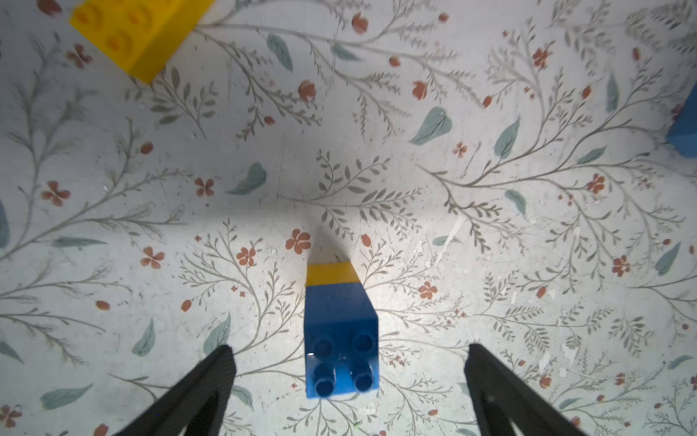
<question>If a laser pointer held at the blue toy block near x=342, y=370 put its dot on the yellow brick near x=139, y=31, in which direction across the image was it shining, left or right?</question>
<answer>left</answer>
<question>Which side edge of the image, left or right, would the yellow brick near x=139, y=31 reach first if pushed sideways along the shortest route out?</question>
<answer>left</answer>
